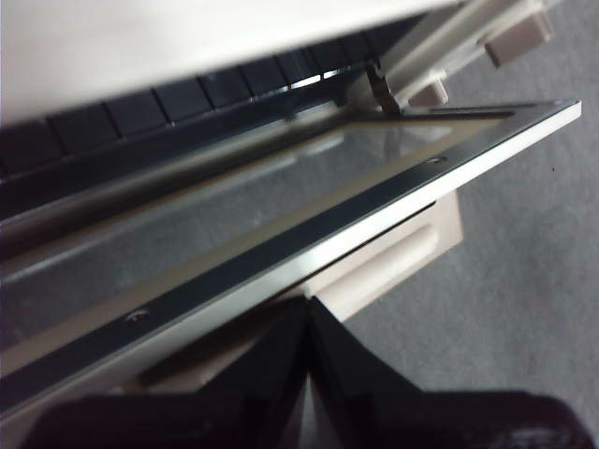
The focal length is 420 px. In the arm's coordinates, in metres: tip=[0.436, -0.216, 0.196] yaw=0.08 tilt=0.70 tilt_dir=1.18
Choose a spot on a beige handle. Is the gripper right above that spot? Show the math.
Beige handle: pixel (393, 271)
Where the gripper would land: (211, 332)
Offset right in the image ≈ 0.037 m
Offset up in the image ≈ 0.019 m
Image right, in the arm's axes = (cos(yaw), sin(yaw)) = (cos(0.08), sin(0.08)) = (0.997, 0.080)
Image up, in the arm's axes = (-sin(yaw), cos(yaw)) = (-0.080, 0.997)
Move = offset right × image right + offset up × image up = 0.037 × (0.997, 0.080) + 0.019 × (-0.080, 0.997) = (0.035, 0.022) m
Target = tip + move = (0.436, -0.216) + (0.035, 0.022) = (0.471, -0.194) m
Length of the move = √(0.035² + 0.022²) = 0.041 m
Lined up (within 0.02 m)? 0.041 ≥ 0.02, so no
